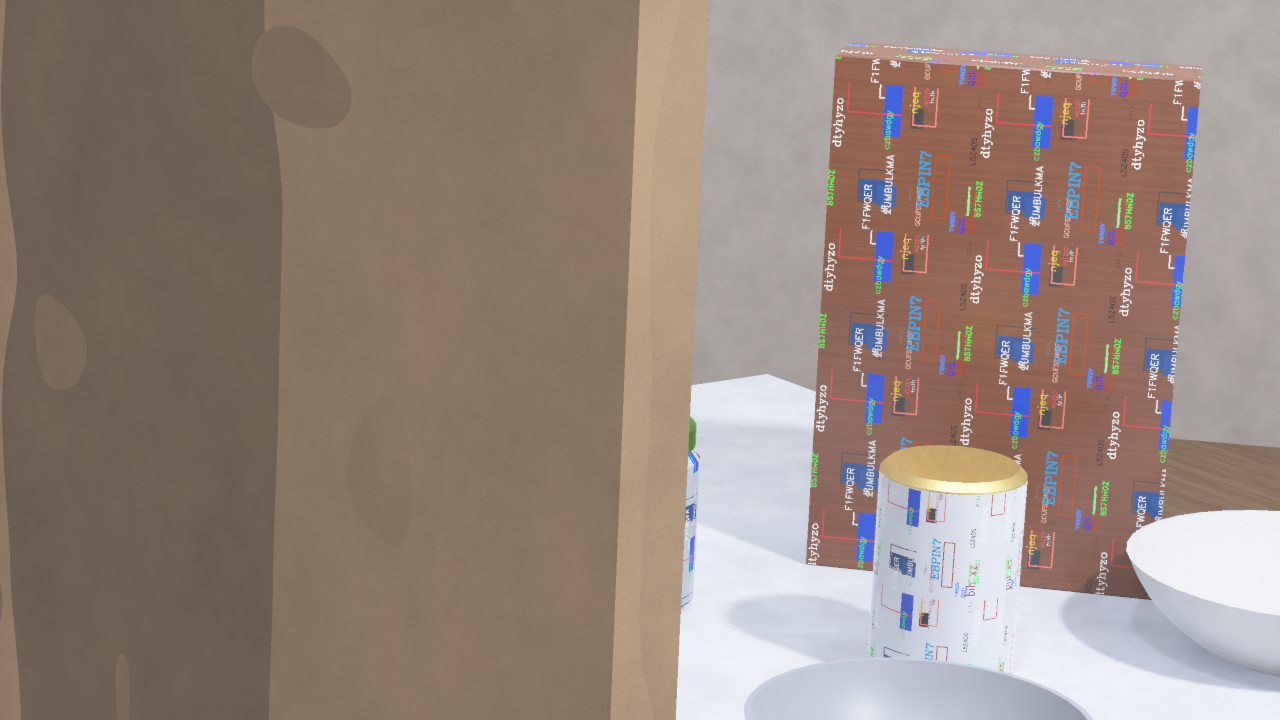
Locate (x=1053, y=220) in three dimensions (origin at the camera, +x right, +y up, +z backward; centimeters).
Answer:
(22.3, 7.5, -156.2)

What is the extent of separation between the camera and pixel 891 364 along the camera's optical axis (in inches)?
62.97

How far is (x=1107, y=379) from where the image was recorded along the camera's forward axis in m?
1.577

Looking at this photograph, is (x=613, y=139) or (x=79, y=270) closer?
(x=613, y=139)

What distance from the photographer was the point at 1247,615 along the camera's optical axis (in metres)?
1.444

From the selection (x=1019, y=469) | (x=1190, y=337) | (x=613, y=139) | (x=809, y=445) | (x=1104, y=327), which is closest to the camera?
(x=613, y=139)

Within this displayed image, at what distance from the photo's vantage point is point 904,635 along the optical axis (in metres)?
1.445

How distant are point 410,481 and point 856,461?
2.854ft

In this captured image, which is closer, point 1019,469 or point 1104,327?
point 1019,469

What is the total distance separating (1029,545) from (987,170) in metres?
0.212

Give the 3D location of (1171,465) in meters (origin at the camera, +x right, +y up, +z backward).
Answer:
(0.774, -0.154, -4.225)

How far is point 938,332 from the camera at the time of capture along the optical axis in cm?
159.0

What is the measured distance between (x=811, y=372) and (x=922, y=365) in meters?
2.847

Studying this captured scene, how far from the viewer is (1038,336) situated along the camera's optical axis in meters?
1.579

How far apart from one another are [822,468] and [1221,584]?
0.227m

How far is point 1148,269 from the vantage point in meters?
1.558

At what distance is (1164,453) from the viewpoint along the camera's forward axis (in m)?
1.581

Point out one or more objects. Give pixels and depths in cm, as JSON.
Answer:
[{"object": "box", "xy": [1004, 291], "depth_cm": 157.7}]
